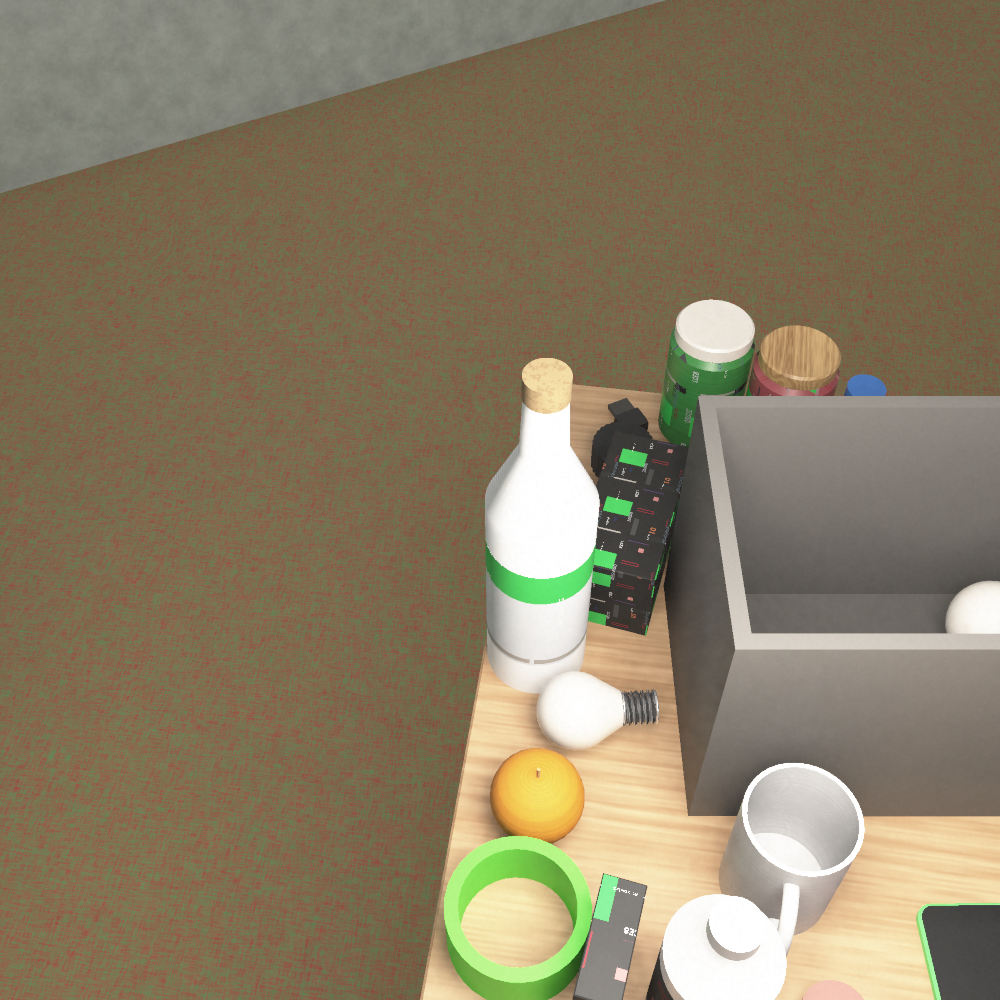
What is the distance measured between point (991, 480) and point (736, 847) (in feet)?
1.064

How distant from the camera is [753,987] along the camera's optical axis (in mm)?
645

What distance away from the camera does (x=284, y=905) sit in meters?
1.746

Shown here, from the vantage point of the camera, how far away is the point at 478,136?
117.78 inches

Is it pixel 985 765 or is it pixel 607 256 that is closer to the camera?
pixel 985 765

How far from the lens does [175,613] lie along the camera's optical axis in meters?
2.075

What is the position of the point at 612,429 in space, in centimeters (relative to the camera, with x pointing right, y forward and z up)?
(9.9, 104.1, 6.2)

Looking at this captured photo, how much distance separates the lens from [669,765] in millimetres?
866

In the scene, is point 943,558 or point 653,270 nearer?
point 943,558

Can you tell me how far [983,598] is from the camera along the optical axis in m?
0.880

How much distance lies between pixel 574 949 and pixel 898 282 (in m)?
2.212

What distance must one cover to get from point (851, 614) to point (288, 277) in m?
1.950

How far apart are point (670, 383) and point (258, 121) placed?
91.61 inches

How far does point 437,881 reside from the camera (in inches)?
69.65

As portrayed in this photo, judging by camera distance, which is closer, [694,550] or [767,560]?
[694,550]

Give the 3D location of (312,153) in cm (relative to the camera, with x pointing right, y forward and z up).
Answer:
(-46.6, 294.6, 86.1)

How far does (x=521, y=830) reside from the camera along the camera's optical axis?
792 millimetres
